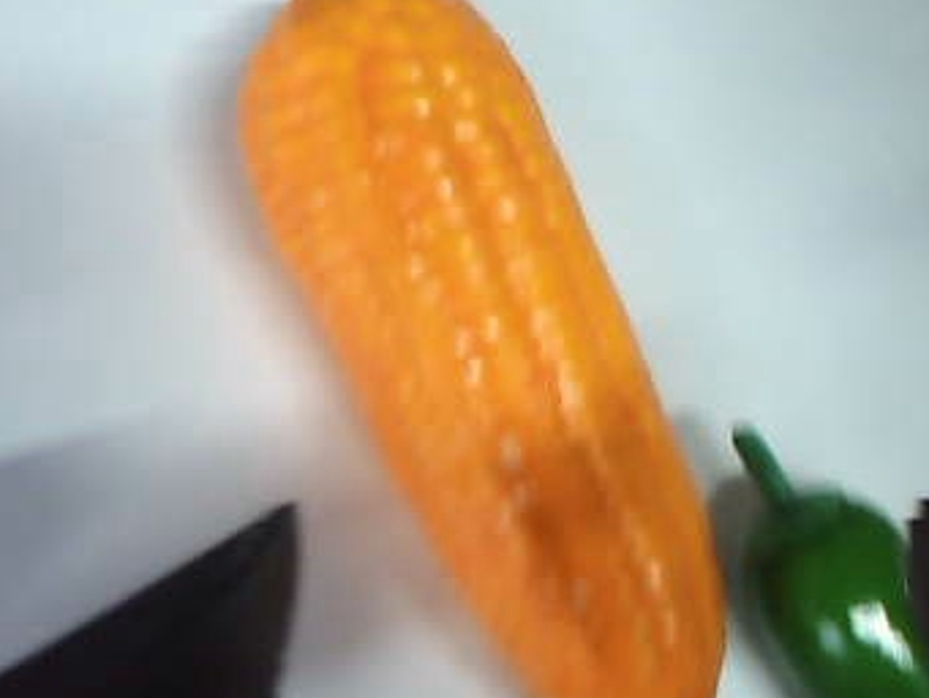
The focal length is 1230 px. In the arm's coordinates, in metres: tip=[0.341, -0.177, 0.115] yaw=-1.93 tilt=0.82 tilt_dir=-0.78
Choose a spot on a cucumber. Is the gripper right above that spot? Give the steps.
Cucumber: pixel (870, 691)
Spot straight below the gripper: (389, 635)
Gap right in the picture ≈ 0.074 m
Gap up in the picture ≈ -0.010 m
Picture right, in the arm's axes = (cos(yaw), sin(yaw)) = (cos(-1.93), sin(-1.93)) = (-0.352, -0.936)
Picture up, in the arm's axes = (-sin(yaw), cos(yaw)) = (0.936, -0.352)
Move = gap right × picture right + gap up × picture up = 0.074 × (-0.352, -0.936) + (-0.010) × (0.936, -0.352) = (-0.035, -0.066) m
Target = tip + move = (0.341, -0.177) + (-0.035, -0.066) = (0.306, -0.243) m
Length of the move = √((-0.035)² + (-0.066)²) = 0.075 m
Lined up (within 0.02 m)? 0.075 ≥ 0.02, so no
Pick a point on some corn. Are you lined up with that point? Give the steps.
Corn: pixel (475, 459)
Spot straight below the gripper: (389, 635)
Gap right in the picture ≈ 0.002 m
Gap up in the picture ≈ 0.022 m
Picture right, in the arm's axes = (cos(yaw), sin(yaw)) = (cos(-1.93), sin(-1.93)) = (-0.352, -0.936)
Picture up, in the arm's axes = (-sin(yaw), cos(yaw)) = (0.936, -0.352)
Move = gap right × picture right + gap up × picture up = 0.002 × (-0.352, -0.936) + 0.022 × (0.936, -0.352) = (0.020, -0.010) m
Target = tip + move = (0.341, -0.177) + (0.020, -0.010) = (0.361, -0.187) m
Length of the move = √(0.020² + (-0.010)²) = 0.022 m
Lined up (within 0.02 m)? 0.022 ≥ 0.02, so no
